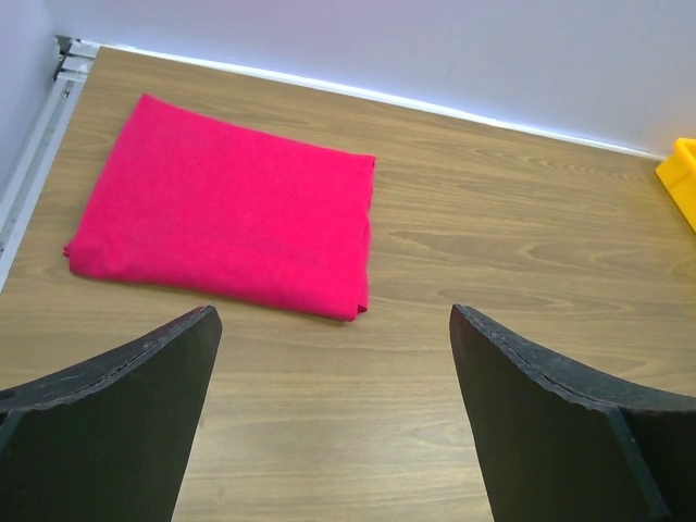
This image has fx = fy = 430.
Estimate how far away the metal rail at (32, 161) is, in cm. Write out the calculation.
Physical size ≈ 3.1 cm
Edges: (20, 157), (49, 168)
Size in the image = sqrt((49 - 20)^2 + (168 - 157)^2) = 31 px
Depth = focal length * physical size / size in the image = 430 * 3.1 / 31 = 43.0 cm
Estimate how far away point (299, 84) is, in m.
0.585
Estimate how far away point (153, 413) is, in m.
0.102
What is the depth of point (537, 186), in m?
0.617
